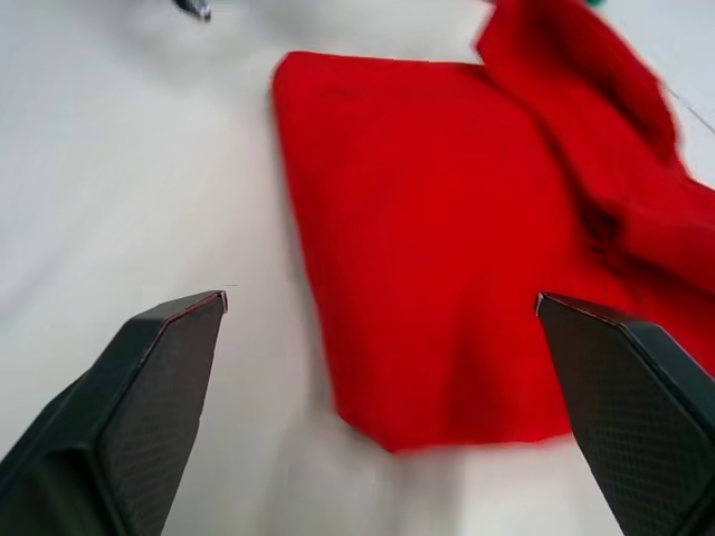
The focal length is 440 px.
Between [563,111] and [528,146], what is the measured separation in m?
0.031

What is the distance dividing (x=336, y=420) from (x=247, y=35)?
0.202m

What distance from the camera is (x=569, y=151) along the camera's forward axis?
0.654ft

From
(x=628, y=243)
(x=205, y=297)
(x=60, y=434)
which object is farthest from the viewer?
(x=628, y=243)

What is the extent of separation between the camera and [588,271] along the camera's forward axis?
0.167 metres

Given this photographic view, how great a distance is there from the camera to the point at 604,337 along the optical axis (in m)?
0.074

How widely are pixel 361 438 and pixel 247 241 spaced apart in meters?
0.074

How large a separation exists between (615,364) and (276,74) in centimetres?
18.5

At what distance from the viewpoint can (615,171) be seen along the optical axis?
0.642 ft

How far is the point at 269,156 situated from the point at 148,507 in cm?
13.9

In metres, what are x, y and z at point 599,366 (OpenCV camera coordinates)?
(0.042, 0.018, 0.075)

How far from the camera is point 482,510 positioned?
116mm

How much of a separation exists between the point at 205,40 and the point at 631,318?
226mm

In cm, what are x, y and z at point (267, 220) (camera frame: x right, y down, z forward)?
(-3.3, -1.5, 15.8)

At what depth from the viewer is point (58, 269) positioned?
13.6cm

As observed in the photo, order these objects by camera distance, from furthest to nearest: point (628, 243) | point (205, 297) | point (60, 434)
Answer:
point (628, 243), point (205, 297), point (60, 434)

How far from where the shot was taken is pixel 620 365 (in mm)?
69

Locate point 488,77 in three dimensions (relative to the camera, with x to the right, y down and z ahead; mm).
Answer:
(68, -98, 229)

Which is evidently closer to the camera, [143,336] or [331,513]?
[143,336]

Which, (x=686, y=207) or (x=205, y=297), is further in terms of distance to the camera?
(x=686, y=207)

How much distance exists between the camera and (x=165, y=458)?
7.0 centimetres

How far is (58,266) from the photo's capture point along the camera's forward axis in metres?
0.136

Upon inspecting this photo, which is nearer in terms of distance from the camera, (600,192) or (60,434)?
(60,434)
